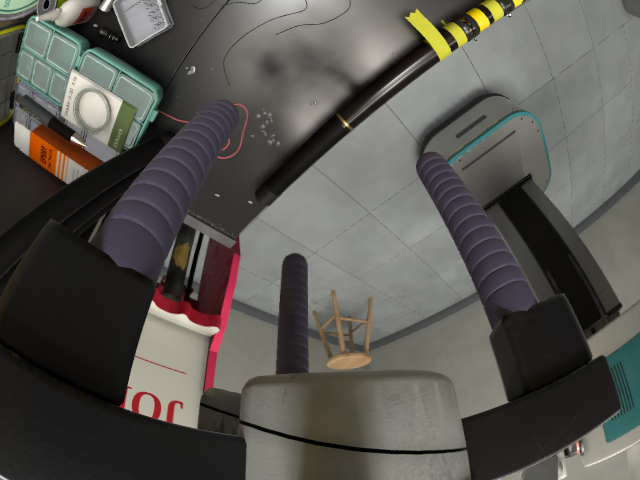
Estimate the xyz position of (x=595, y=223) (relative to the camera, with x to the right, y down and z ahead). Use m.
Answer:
(2.205, -0.132, 1.284)

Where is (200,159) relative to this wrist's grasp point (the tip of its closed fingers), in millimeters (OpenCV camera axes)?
(-32, 7, -71)

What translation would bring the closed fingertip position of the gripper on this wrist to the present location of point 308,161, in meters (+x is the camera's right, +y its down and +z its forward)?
(-0.008, -0.030, 0.059)

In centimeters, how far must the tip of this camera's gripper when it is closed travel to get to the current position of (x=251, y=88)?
9.9

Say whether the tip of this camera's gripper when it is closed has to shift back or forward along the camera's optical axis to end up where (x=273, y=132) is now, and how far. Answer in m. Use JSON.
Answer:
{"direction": "forward", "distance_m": 0.057}

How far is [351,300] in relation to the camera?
1.84 m

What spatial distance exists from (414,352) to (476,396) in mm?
714

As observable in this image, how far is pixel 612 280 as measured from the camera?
1041 millimetres

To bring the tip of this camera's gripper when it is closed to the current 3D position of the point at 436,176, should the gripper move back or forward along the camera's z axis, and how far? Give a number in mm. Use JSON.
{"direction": "back", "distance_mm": 32}

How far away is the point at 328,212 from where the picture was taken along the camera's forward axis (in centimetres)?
124.0

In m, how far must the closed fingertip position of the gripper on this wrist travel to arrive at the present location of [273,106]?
0.09

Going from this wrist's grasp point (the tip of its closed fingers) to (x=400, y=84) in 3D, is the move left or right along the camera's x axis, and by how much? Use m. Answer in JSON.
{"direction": "right", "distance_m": 0.056}

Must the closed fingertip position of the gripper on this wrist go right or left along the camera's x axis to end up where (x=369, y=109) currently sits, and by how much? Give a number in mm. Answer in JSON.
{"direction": "right", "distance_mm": 36}

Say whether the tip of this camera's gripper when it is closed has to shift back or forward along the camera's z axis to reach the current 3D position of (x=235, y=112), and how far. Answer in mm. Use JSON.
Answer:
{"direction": "back", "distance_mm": 41}

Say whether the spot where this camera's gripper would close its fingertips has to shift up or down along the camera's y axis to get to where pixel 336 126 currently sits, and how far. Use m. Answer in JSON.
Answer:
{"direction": "up", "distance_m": 0.051}

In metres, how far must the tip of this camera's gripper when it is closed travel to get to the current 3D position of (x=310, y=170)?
0.97

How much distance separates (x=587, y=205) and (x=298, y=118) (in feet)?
7.67

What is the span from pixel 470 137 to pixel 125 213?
3.086 ft

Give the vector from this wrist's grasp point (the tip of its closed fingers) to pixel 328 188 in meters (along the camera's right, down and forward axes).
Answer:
(0.038, -0.195, 1.003)

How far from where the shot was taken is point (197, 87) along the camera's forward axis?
160 millimetres
